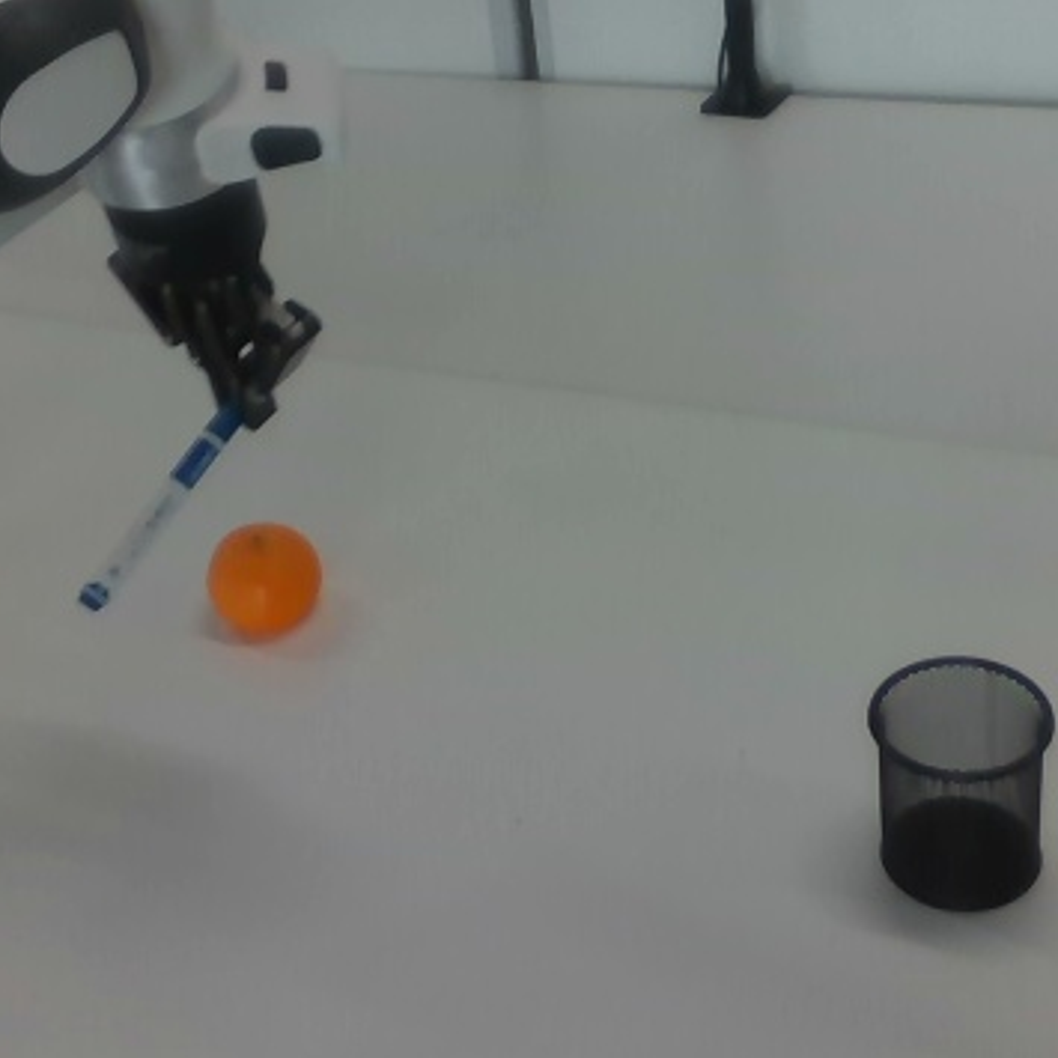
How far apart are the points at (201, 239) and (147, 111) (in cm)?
8.3
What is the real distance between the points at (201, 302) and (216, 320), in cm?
1.4
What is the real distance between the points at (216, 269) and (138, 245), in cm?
3.8
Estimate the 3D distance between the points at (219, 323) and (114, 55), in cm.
20.7
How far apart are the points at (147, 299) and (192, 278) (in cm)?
9.2
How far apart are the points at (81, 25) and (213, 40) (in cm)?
9.5
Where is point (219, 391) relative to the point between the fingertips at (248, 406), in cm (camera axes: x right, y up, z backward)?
-1.5, 0.8, 1.3
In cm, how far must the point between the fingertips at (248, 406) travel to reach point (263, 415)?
2.5
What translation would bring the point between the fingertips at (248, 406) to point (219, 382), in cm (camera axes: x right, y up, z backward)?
-1.4, 1.2, 1.6
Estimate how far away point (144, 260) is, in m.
0.871
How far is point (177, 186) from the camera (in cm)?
82.4
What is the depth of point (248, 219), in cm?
87.3
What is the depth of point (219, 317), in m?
0.913
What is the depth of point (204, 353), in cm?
96.2
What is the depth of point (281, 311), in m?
0.900
